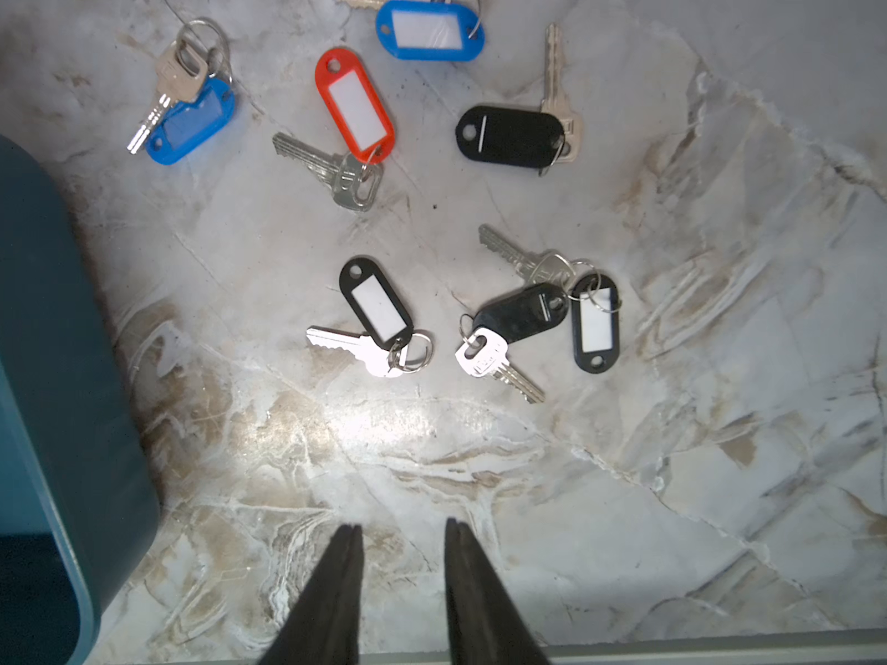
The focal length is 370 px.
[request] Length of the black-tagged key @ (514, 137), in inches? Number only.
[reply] 1.9
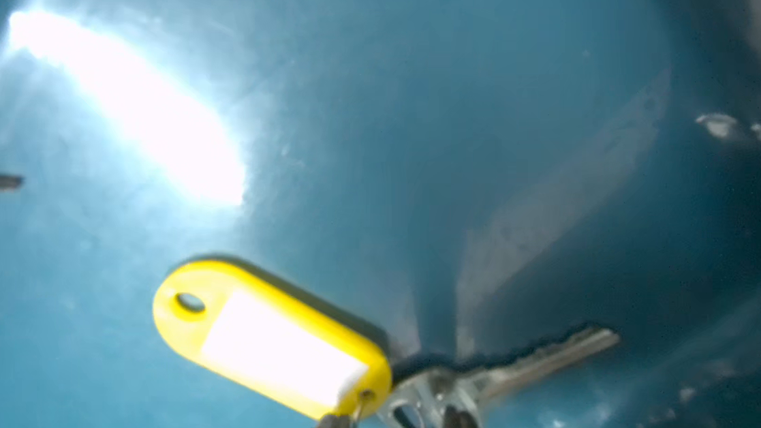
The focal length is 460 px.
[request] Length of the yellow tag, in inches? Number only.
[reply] 1.9
